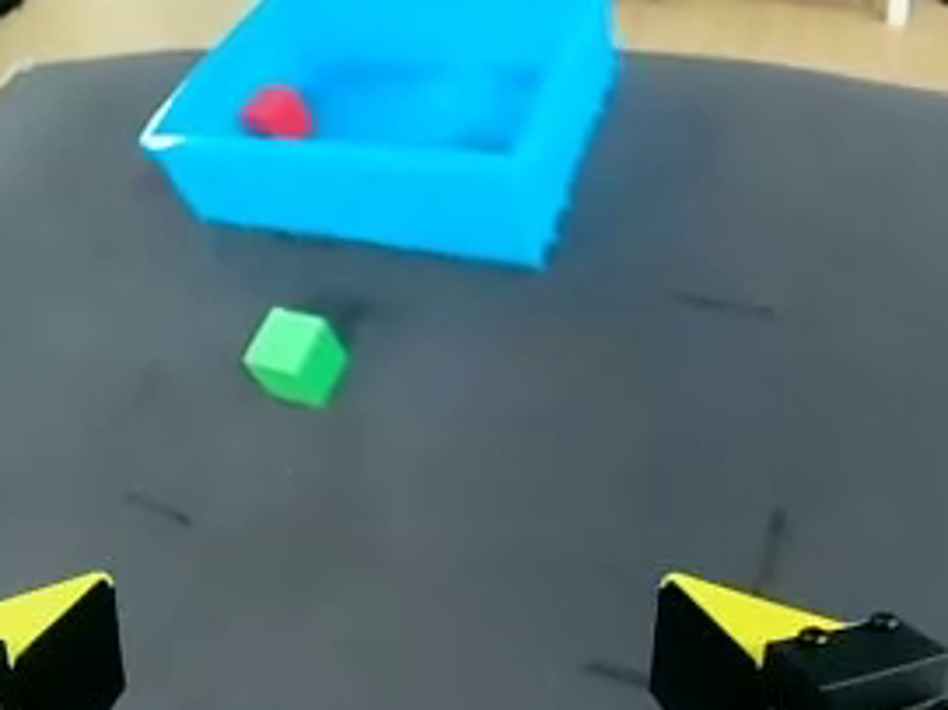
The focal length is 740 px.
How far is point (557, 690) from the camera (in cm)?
23.5
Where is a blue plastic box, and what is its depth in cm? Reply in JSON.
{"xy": [456, 85], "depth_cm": 44.2}
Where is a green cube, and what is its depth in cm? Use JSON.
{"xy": [299, 358], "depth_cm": 32.0}
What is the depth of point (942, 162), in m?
0.308
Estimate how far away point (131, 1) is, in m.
2.502
